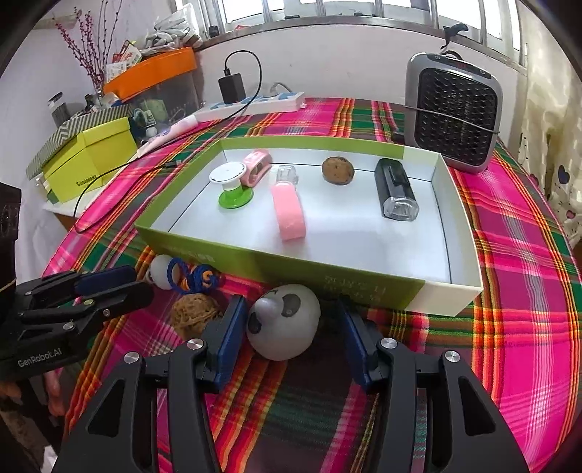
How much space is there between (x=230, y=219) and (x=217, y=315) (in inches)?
3.68

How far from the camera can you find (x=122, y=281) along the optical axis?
148 millimetres

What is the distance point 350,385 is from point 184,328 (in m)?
0.10

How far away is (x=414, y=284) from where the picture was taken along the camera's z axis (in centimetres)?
9.4

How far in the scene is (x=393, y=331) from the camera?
11.0cm

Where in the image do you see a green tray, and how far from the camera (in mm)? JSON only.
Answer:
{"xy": [255, 260], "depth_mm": 122}

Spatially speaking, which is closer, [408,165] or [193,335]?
[193,335]

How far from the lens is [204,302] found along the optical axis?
11.5cm

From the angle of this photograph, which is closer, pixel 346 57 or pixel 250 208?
pixel 250 208

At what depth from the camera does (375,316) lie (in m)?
0.12

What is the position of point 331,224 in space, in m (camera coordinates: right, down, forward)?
(0.032, -0.015, 0.169)

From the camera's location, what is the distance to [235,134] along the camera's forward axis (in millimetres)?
325

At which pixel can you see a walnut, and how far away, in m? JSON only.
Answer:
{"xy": [195, 315], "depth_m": 0.109}

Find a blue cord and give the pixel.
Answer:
(193, 277)

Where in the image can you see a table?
(509, 255)

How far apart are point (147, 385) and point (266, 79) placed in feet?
2.14

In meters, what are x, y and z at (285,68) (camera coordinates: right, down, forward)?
(-0.010, -0.453, 0.447)

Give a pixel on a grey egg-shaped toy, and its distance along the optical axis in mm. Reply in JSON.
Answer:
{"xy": [284, 323], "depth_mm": 102}

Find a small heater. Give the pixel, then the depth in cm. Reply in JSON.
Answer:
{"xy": [454, 112], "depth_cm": 15.4}

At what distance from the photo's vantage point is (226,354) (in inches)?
2.95

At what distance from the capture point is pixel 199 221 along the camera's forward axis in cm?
19.2

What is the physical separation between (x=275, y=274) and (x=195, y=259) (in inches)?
2.48

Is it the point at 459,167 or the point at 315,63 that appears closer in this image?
the point at 459,167
